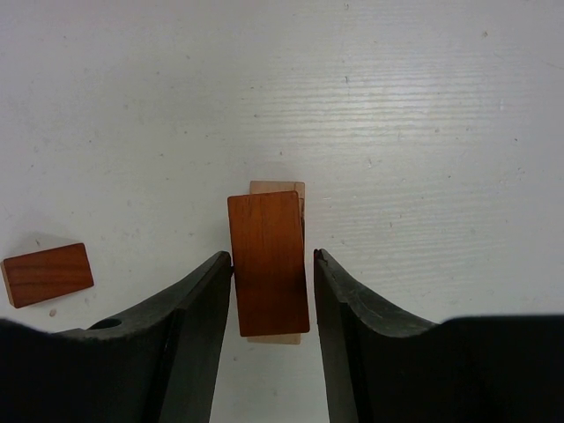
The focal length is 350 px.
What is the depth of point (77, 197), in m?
0.222
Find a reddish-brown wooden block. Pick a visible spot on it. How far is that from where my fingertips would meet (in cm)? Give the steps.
Where the fingertips would meet: pixel (271, 259), depth ≈ 14.9 cm
Reddish-brown wooden block: pixel (51, 273), depth ≈ 20.8 cm
Ahead = object depth - fingertip depth = 20.8 - 14.9 = 5.9 cm
Right of the fingertips ≈ -13.5 cm
Down from the fingertips ≈ 1.7 cm
Total distance = sqrt(ahead^2 + right^2 + down^2) = sqrt(5.9^2 + (-13.5)^2 + 1.7^2) = 14.8 cm
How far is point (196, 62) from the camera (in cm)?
21.6
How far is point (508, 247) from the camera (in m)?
0.211
